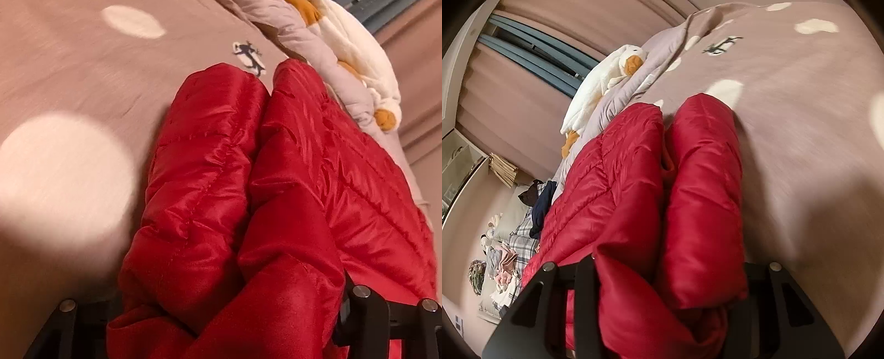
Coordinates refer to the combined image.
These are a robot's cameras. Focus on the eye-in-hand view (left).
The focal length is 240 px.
closer one (the plush duck at column 352, row 41, the bed at column 51, row 88): The bed.
the spot at pixel column 313, row 253 z distance from camera: 6.4 centimetres.
estimated depth of the spot at pixel column 421, row 62: 88.1 centimetres.
the spot at pixel column 429, row 67 camera distance: 87.5 centimetres.
farther object (the spot at pixel column 122, row 213 | the spot at pixel column 191, row 290): The spot at pixel column 122, row 213.
